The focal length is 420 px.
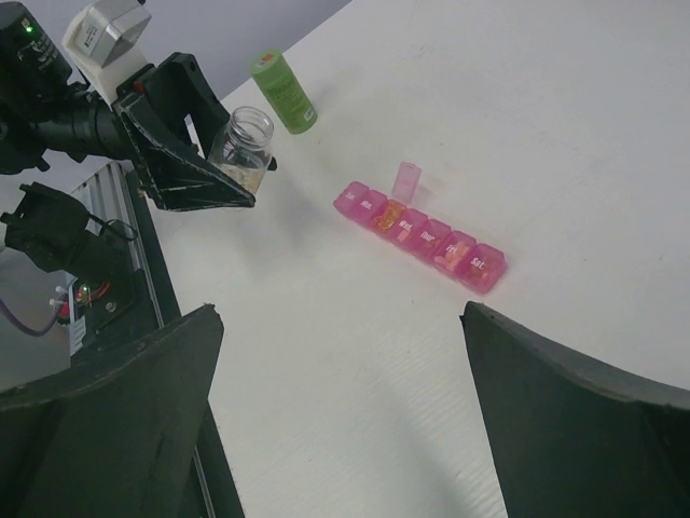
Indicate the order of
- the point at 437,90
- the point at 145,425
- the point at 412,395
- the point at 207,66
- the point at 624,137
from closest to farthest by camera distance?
the point at 145,425 → the point at 412,395 → the point at 624,137 → the point at 437,90 → the point at 207,66

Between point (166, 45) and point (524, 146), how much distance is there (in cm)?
65.1

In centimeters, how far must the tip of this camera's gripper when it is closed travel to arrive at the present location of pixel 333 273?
29.8

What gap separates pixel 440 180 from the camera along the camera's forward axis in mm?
456

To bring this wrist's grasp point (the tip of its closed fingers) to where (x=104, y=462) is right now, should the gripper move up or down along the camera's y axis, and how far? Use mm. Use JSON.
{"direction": "down", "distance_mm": 19}

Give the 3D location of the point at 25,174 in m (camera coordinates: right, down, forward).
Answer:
(-0.590, -0.166, 0.765)

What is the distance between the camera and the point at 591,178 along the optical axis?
0.384 m

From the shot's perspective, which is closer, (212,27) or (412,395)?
(412,395)

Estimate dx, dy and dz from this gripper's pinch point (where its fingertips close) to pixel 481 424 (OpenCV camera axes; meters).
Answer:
(0.102, 0.102, 0.163)

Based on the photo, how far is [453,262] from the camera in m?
0.375

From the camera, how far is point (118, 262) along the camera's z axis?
589 millimetres

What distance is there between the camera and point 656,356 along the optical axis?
0.955 feet

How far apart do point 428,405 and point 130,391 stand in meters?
0.286

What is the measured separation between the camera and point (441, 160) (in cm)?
47.1

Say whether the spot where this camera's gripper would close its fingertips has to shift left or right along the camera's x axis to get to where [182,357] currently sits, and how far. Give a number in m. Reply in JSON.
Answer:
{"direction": "left", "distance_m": 0.043}

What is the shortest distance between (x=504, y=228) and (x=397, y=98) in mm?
265

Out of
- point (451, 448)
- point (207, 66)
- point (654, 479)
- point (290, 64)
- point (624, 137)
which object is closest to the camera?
point (654, 479)

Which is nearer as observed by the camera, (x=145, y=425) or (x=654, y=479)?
(x=654, y=479)

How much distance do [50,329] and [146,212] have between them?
0.219 meters

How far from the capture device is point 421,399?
340 mm

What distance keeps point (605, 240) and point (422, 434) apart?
22.1cm

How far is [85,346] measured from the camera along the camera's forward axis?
542 millimetres

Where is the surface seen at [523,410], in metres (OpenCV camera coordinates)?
(0.043, 0.035, 0.102)

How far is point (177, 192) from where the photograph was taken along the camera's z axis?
0.362 meters

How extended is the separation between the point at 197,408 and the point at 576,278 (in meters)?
0.319

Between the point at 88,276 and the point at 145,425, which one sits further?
the point at 88,276

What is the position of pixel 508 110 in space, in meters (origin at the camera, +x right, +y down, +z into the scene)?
(0.183, -0.174, 0.471)
